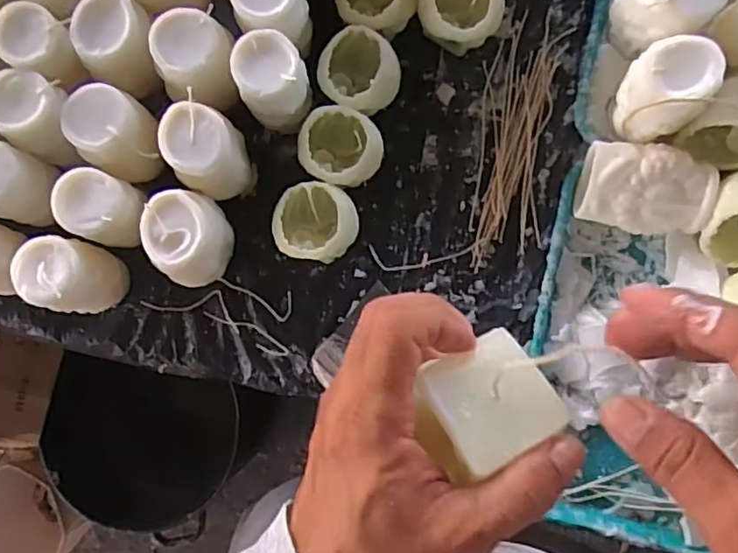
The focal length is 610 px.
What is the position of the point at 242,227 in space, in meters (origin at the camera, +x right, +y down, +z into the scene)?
(-0.128, -0.049, 0.613)

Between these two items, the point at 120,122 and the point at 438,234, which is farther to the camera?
the point at 438,234

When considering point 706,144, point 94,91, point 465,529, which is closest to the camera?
point 465,529

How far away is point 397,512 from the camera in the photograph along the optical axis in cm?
23.5

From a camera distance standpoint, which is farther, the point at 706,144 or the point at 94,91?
the point at 706,144

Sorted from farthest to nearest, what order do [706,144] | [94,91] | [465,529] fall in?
[706,144], [94,91], [465,529]

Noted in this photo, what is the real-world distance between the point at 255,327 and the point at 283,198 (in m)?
0.135

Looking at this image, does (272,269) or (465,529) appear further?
(272,269)

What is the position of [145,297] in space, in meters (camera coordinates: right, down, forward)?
(-0.224, 0.022, 0.607)

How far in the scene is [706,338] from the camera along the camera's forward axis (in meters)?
0.219

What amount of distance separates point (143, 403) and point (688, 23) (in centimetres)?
90.9

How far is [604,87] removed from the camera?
601mm

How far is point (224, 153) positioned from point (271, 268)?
0.429 ft

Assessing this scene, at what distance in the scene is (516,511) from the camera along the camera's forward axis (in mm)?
233

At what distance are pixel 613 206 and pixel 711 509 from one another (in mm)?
381

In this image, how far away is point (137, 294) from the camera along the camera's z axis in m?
0.610

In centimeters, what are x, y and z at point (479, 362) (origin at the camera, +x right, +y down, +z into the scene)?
(4.7, 3.7, 26.6)

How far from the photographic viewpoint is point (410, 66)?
62.4 centimetres

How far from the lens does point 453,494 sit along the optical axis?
0.242 metres

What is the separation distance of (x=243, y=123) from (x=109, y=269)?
19.8 centimetres

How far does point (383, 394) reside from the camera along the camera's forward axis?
0.789 ft

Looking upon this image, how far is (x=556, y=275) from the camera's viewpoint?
0.587m

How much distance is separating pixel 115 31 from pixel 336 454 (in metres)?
0.457
